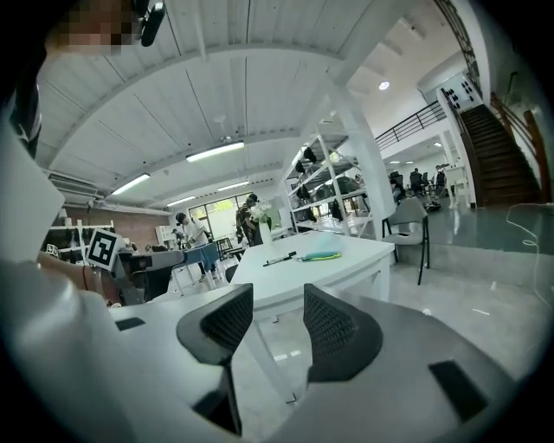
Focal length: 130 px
Along the viewing direction, how far away is point (207, 282), in metres? Round it. Answer: 2.5
Could you work out the distance between point (207, 282) and point (181, 198), in metres? Round it. Answer: 3.4
If I drew a straight line from point (267, 131) to point (384, 176), how long would it be, in metres? Round it. Answer: 2.5
I want to know how far point (378, 162) is from the camera. [metres] Round it. Answer: 1.3
Report the depth value at point (196, 162). [metres] Round it. Answer: 2.9
What's the distance to point (384, 176) from the camera position, in metres? Round it. Answer: 1.3
How far is point (241, 135) from where the picture was taken, in metres? Round it. Answer: 2.5
How far is point (181, 198) from me, looking through this camera, in metres? Round it. Answer: 4.2
